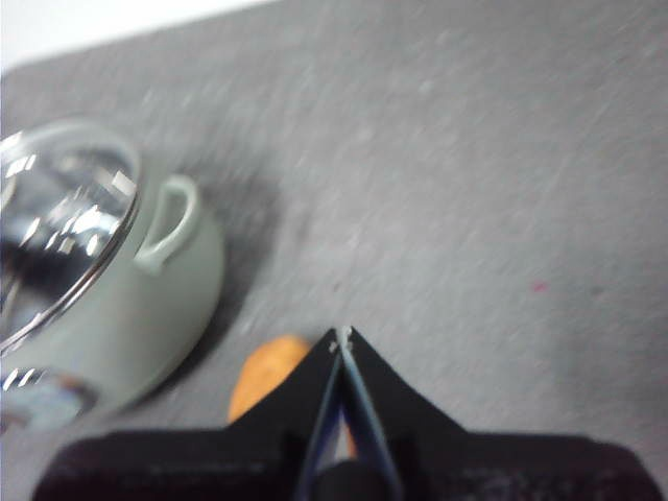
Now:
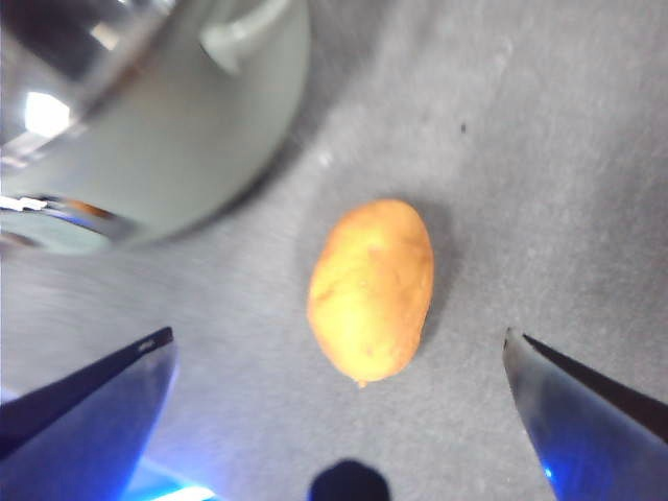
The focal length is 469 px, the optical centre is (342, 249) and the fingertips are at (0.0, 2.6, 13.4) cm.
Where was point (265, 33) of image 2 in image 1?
[177, 241]
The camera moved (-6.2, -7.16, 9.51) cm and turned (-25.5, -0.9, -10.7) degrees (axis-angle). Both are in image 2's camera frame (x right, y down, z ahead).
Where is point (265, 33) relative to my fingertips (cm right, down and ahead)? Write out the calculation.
In image 1: (177, 241)
Lens distortion: small
Without the rotation = (177, 241) rotated by (25.5, 0.9, 10.7) degrees = (190, -19)
Shift in x = 190 - 265 = -75 px
Pixels from centre = 190 - 342 = -152 px
Depth = (focal length * move right - pixels from centre * move ahead) / shift = (469 * (-6.2) - (-152) * 9.51) / (-75) = (-2907.8 - (-1445.52)) / (-75) = -1462.28 / (-75) = 19.5 cm
Right of the camera = (x - centre x) * depth / focal length = (265 - 342) * 19.5 / 469 = -3.2 cm
Down from the camera = (y - centre y) * depth / focal length = (33 - 249) * 19.5 / 469 = -9.0 cm
Offset = (right, down, depth) - fingertips = (-3.2, -9.0, 19.5) - (0.0, 2.6, 13.4) = (-3.2, -11.6, 6.1) cm
Between the fingers? no
